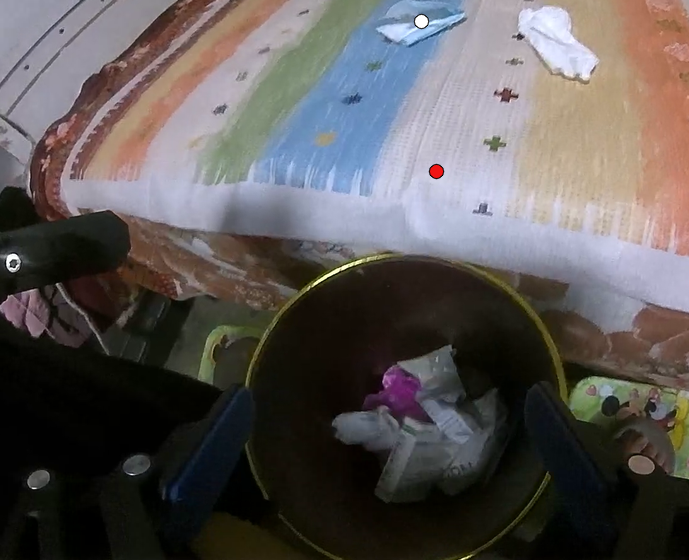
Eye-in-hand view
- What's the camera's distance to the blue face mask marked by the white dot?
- The depth of the blue face mask marked by the white dot is 14.3 inches.
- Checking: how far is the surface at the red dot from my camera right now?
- The distance between the lens and the surface at the red dot is 10.5 inches.
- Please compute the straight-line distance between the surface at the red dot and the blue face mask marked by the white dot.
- Measured point to point, the surface at the red dot and the blue face mask marked by the white dot are 9.4 inches apart.
